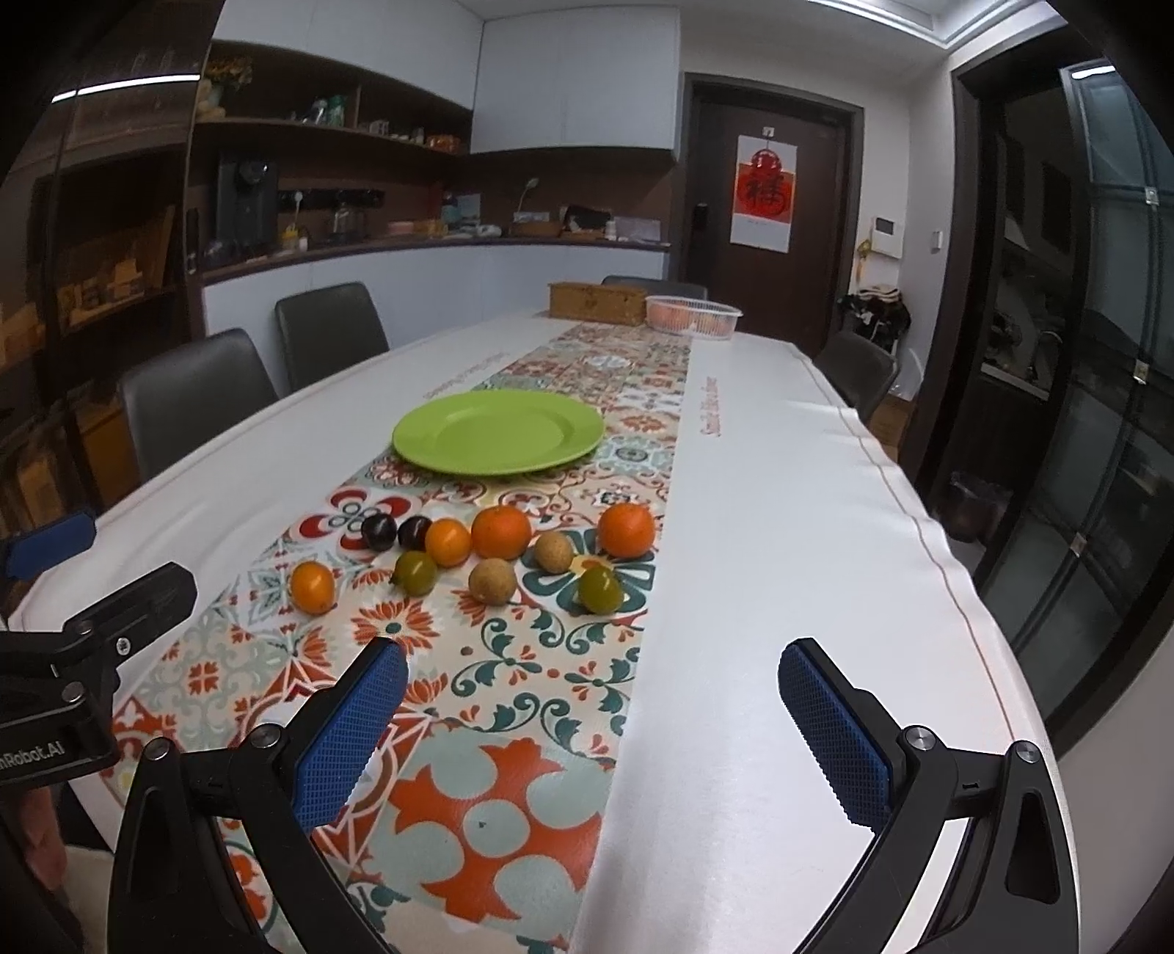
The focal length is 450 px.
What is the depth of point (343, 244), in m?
1.394
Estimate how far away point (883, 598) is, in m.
0.287
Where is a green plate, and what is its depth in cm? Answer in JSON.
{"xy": [478, 432], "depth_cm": 46.6}
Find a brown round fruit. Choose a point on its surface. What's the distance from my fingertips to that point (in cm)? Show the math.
Where the fingertips would meet: pixel (597, 629), depth: about 12.9 cm
Brown round fruit: pixel (491, 581), depth: about 25.4 cm
Ahead = object depth - fingertip depth = 25.4 - 12.9 = 12.5 cm
Right of the fingertips: about -6.0 cm
Down from the fingertips: about 0.8 cm
Total distance = sqrt(ahead^2 + right^2 + down^2) = sqrt(12.5^2 + (-6.0)^2 + 0.8^2) = 13.9 cm
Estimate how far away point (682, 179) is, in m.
1.830
